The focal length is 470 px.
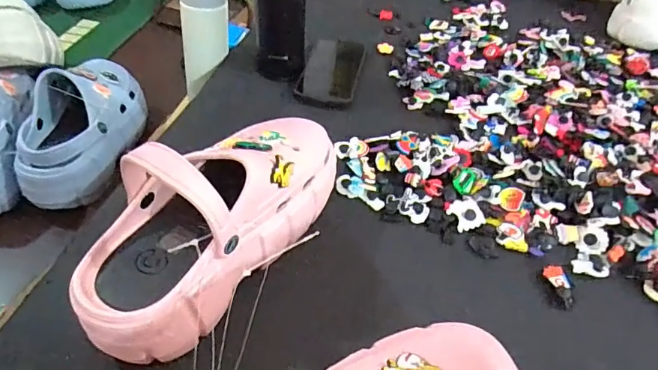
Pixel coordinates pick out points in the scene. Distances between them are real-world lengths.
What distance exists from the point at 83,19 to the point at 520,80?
0.84m

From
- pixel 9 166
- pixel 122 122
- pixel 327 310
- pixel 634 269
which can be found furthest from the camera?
pixel 122 122

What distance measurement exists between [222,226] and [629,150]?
0.47m

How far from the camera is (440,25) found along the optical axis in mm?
774

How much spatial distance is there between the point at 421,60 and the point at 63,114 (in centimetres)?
51.0

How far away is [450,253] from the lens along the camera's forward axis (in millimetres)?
448

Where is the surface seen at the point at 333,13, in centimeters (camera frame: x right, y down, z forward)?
(0.8, -28.3, 78.3)

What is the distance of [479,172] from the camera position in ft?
1.67

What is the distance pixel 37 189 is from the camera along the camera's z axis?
558 mm

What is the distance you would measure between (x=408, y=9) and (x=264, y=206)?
0.58 meters

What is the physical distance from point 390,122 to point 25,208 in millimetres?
460

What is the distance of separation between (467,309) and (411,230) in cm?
9.2

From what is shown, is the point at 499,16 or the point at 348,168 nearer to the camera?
the point at 348,168

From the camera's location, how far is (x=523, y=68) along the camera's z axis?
0.67 metres

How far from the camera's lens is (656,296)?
1.371 feet

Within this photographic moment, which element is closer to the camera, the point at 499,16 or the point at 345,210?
the point at 345,210

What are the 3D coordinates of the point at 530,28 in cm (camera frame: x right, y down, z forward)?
(33.1, -25.8, 77.9)

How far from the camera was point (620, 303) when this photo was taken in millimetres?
412

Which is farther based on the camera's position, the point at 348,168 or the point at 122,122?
the point at 122,122

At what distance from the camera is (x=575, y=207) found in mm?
474

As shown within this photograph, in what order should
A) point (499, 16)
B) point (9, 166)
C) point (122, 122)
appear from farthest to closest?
point (499, 16) > point (122, 122) > point (9, 166)

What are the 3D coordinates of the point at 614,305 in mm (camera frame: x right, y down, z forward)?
(249, 105, 411)

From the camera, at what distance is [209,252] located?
0.34 m
